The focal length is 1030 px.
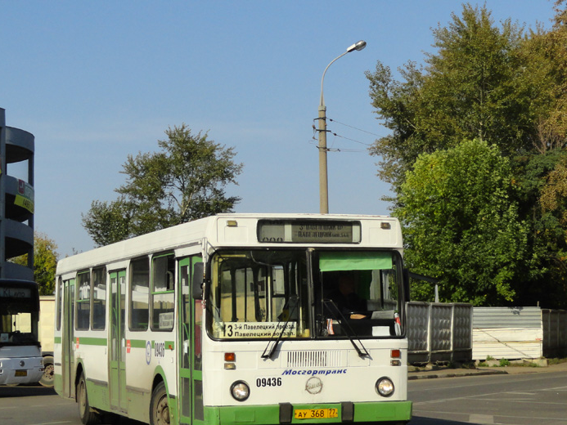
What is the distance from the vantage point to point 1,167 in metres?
61.4

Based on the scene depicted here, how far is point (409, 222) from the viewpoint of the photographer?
51.4 m

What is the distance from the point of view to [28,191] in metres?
69.5

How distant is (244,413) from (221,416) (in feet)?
0.82

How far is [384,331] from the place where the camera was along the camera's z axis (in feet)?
38.4

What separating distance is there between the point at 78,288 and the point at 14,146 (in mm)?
52884

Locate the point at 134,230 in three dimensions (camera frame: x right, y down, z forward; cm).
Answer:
(-1123, 139, 7776)

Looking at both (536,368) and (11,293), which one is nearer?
(11,293)

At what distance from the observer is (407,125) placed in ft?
197

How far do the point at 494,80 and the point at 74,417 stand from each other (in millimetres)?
42000

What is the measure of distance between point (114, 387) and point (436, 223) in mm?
37014

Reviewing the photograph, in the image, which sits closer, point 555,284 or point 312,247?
point 312,247

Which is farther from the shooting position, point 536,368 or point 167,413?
point 536,368

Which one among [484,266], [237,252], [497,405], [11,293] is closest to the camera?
[237,252]

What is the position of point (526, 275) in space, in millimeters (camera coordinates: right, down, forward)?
(11850, 3093, 50201)

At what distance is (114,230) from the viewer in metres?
79.0

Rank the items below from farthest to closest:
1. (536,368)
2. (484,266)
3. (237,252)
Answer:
(484,266)
(536,368)
(237,252)

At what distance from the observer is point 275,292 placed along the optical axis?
1140cm

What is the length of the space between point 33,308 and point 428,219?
28431 mm

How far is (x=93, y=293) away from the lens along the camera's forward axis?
53.3 ft

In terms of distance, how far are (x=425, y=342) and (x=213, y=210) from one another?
4341 centimetres

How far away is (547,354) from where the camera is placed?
144 ft

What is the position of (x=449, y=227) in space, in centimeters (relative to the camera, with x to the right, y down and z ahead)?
(805, 73, 4995)
